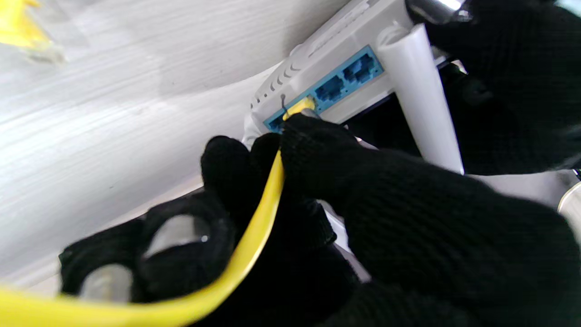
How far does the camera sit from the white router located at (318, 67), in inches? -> 4.2 inches
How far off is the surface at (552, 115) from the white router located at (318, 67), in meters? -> 0.082 meters
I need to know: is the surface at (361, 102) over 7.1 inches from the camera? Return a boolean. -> False
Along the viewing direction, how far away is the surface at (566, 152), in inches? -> 3.6 inches
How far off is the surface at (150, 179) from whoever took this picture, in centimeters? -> 30.1 centimeters
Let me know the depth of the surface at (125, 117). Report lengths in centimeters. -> 16.1 centimeters
